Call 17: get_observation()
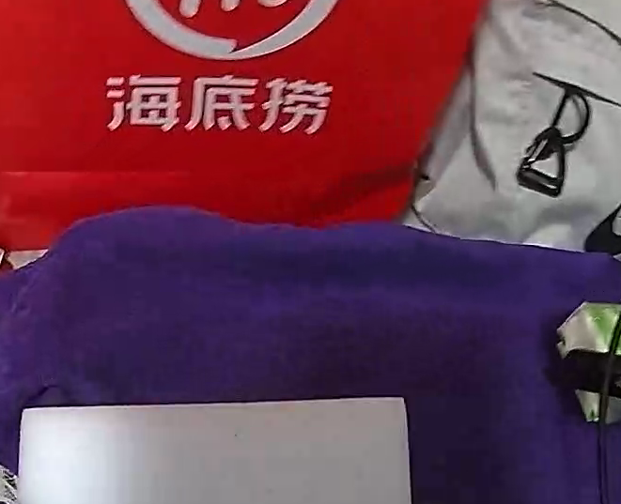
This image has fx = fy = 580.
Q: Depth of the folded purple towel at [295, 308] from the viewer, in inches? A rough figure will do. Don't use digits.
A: eleven inches
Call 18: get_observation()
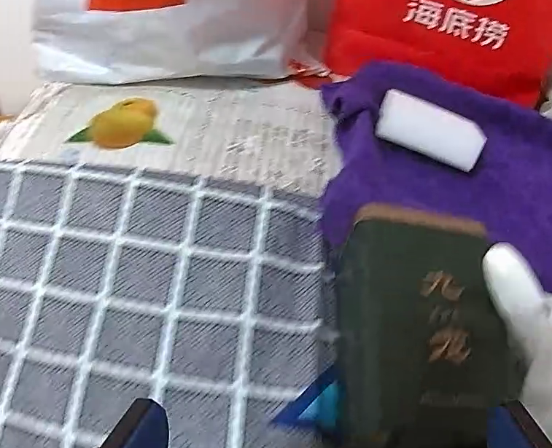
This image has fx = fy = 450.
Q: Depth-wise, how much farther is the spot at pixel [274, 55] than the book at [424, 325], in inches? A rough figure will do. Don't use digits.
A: eight inches
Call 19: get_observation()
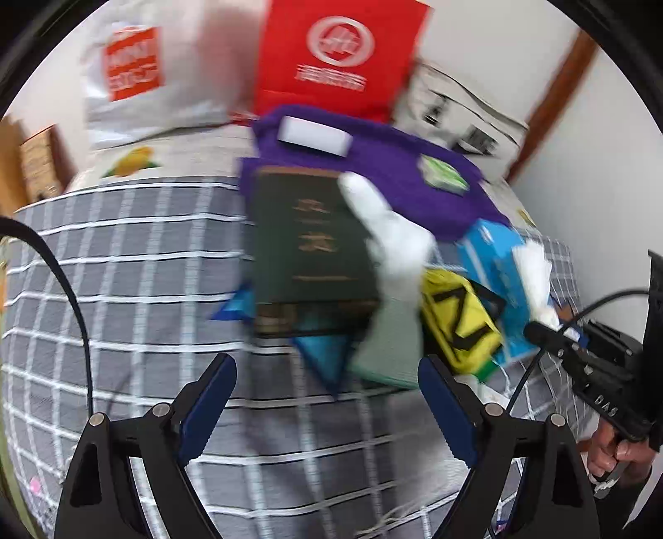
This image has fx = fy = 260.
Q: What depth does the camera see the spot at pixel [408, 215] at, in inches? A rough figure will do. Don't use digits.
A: ten inches
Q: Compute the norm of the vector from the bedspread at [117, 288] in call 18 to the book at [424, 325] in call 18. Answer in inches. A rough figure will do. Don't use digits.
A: seven inches
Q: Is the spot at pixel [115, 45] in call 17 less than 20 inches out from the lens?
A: yes
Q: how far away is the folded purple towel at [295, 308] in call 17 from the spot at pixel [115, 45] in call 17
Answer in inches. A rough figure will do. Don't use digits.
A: six inches
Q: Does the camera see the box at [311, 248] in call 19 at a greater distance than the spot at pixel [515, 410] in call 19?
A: no
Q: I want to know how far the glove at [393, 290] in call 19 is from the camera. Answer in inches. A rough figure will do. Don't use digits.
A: seven inches
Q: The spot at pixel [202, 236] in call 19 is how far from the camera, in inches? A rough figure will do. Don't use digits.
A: eight inches
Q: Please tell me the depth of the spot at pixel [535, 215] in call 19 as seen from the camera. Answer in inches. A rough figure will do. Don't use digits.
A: twenty-one inches
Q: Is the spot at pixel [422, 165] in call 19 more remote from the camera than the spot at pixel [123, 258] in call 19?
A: yes
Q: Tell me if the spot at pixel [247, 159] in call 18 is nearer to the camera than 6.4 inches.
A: no
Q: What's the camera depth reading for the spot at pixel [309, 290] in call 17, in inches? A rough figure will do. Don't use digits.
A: eleven inches
